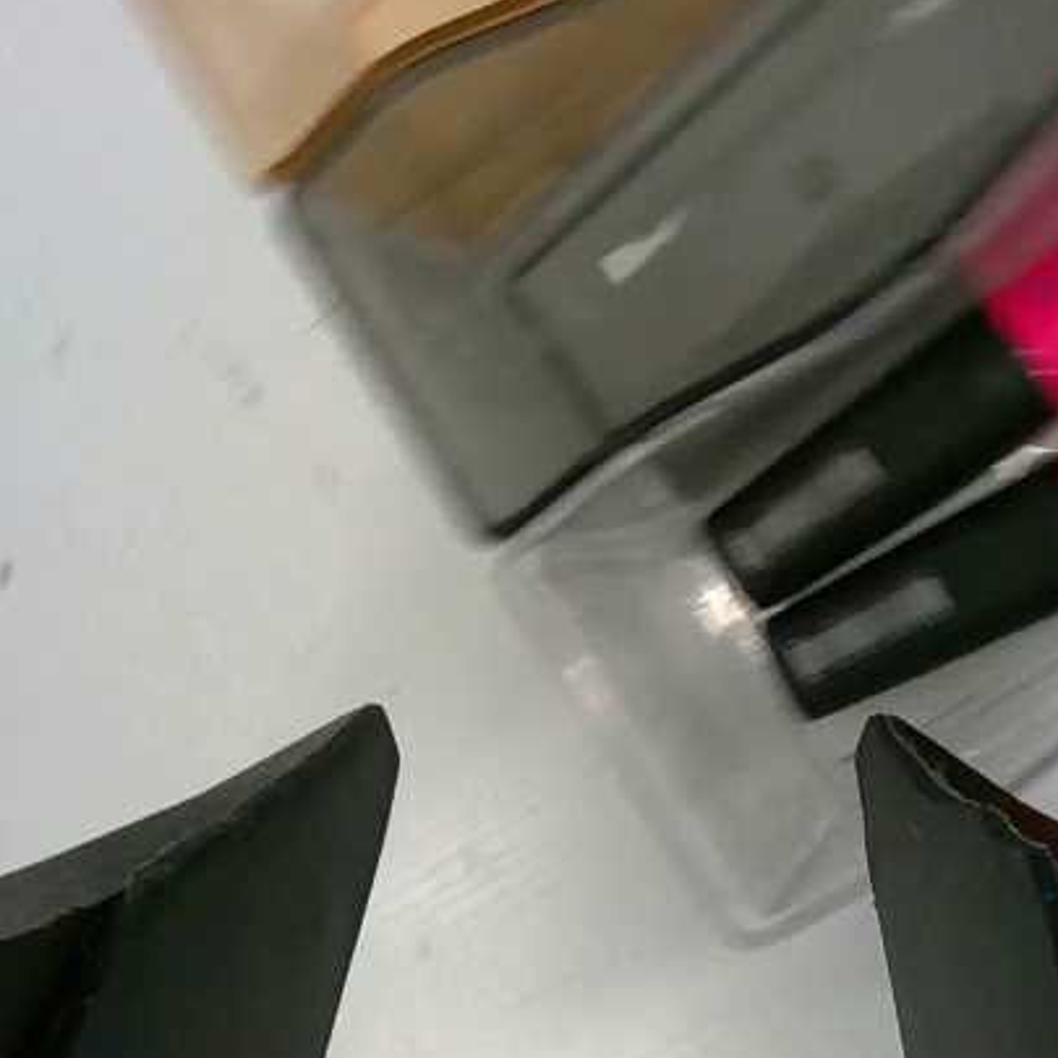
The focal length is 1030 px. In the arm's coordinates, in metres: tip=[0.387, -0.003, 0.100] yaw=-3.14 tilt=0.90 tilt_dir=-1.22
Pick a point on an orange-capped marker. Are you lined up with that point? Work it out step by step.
Orange-capped marker: pixel (1033, 547)
Where the gripper would land if lowered straight down: (785, 682)
Error right in the image ~ 0.052 m
Error up in the image ~ 0.030 m
Image right, in the arm's axes = (cos(yaw), sin(yaw)) = (cos(-3.14), sin(-3.14)) = (-1.000, -0.002)
Image up, in the arm's axes = (-sin(yaw), cos(yaw)) = (0.002, -1.000)
Move = error right * image right + error up * image up = 0.052 * (-1.000, -0.002) + 0.030 * (0.002, -1.000) = (-0.052, -0.030) m
Target = tip + move = (0.387, -0.003) + (-0.052, -0.030) = (0.335, -0.033) m
Length of the move = sqrt((-0.052)**2 + (-0.030)**2) = 0.060 m
Lined up (within 0.02 m)? 0.060 >= 0.02, so no
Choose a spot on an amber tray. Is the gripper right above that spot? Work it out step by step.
Amber tray: pixel (367, 43)
Where the gripper would land if lowered straight down: (785, 682)
Error right in the image ~ -0.062 m
Error up in the image ~ 0.119 m
Image right, in the arm's axes = (cos(yaw), sin(yaw)) = (cos(-3.14), sin(-3.14)) = (-1.000, -0.002)
Image up, in the arm's axes = (-sin(yaw), cos(yaw)) = (0.002, -1.000)
Move = error right * image right + error up * image up = -0.062 * (-1.000, -0.002) + 0.119 * (0.002, -1.000) = (0.062, -0.119) m
Target = tip + move = (0.387, -0.003) + (0.062, -0.119) = (0.449, -0.122) m
Length of the move = sqrt(0.062**2 + (-0.119)**2) = 0.134 m
Lined up (within 0.02 m)? 0.134 >= 0.02, so no
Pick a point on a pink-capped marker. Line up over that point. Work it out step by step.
Pink-capped marker: pixel (954, 377)
Where the gripper would land if lowered straight down: (785, 682)
Error right in the image ~ 0.037 m
Error up in the image ~ 0.061 m
Image right, in the arm's axes = (cos(yaw), sin(yaw)) = (cos(-3.14), sin(-3.14)) = (-1.000, -0.002)
Image up, in the arm's axes = (-sin(yaw), cos(yaw)) = (0.002, -1.000)
Move = error right * image right + error up * image up = 0.037 * (-1.000, -0.002) + 0.061 * (0.002, -1.000) = (-0.037, -0.061) m
Target = tip + move = (0.387, -0.003) + (-0.037, -0.061) = (0.350, -0.064) m
Length of the move = sqrt((-0.037)**2 + (-0.061)**2) = 0.071 m
Already lined up (within 0.02 m)? 0.071 >= 0.02, so no
